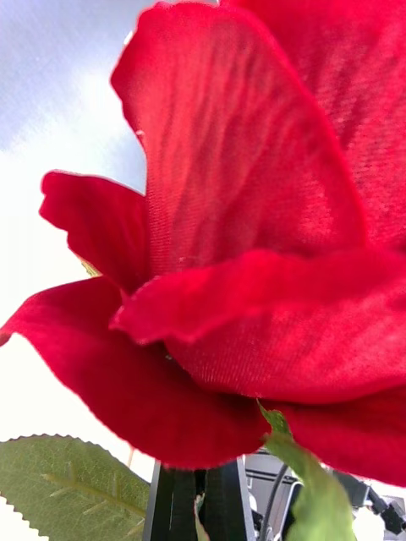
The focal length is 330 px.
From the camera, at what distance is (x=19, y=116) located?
1.28 meters

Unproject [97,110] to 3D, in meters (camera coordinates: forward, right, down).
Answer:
(1.681, -0.528, -0.820)

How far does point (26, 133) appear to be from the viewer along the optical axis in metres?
1.30

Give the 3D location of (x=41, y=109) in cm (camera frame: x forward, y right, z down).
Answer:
(137.7, -67.2, -67.8)

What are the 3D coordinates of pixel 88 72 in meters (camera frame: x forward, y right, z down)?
(1.643, -0.564, -0.995)

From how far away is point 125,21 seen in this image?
1.95 meters

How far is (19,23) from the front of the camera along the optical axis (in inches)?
51.86

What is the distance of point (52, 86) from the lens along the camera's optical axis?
1441mm

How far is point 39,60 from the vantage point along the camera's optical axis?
1389 millimetres

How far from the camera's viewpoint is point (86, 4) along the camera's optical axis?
5.485 feet

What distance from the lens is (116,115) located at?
180.5 cm

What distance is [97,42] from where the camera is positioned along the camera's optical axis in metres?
1.72
